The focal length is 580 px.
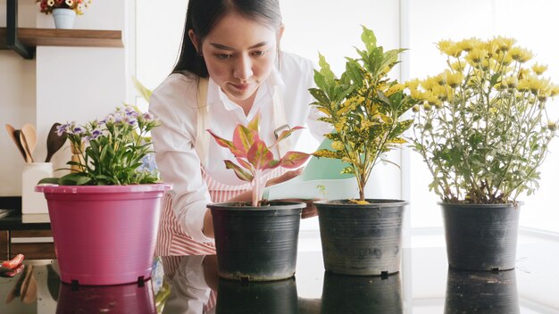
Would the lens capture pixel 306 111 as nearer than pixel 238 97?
No

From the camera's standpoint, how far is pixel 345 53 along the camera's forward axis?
3.63 m

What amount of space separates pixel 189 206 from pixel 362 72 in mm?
585

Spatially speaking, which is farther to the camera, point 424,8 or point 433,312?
point 424,8

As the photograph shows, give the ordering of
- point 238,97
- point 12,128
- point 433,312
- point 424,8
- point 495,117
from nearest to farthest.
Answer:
point 433,312
point 495,117
point 238,97
point 12,128
point 424,8

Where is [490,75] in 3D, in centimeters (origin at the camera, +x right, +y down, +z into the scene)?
(35, -14, 96)

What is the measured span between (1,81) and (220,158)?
1960 mm

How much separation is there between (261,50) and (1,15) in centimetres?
231

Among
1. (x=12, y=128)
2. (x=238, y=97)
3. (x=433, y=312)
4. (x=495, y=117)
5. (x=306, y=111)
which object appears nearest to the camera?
(x=433, y=312)

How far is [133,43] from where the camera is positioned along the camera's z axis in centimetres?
336

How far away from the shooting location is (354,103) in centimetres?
89

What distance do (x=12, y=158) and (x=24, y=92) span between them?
355 millimetres

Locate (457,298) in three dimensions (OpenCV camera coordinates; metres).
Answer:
(0.23, 0.18, 0.73)

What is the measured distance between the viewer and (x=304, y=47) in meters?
3.59

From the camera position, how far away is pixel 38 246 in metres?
2.46

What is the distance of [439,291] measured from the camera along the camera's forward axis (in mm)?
792

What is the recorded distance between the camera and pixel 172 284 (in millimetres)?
865

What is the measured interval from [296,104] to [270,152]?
0.90 meters

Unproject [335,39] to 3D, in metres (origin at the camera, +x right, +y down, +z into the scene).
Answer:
(0.35, -0.73, 3.62)

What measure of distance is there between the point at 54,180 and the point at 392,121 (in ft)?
1.73

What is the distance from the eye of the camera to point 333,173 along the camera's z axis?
1170 mm

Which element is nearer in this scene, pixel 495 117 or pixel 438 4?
pixel 495 117

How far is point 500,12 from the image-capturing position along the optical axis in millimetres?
3584
